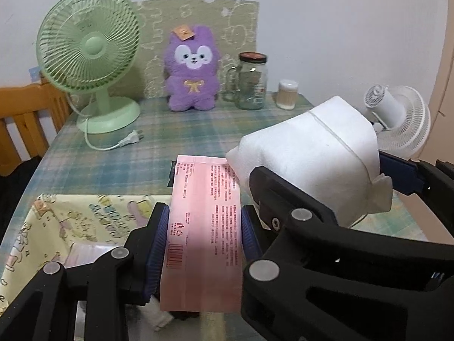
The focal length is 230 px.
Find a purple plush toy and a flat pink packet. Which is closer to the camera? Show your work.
Purple plush toy: pixel (192, 74), depth ≈ 53.6 cm
Flat pink packet: pixel (206, 225), depth ≈ 11.1 cm
Depths: 11.1 < 53.6
Closer: flat pink packet
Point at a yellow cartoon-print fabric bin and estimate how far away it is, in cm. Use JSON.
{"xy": [49, 225], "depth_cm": 21.5}
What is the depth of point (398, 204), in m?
0.310
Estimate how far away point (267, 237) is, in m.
0.087
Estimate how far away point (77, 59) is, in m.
0.359
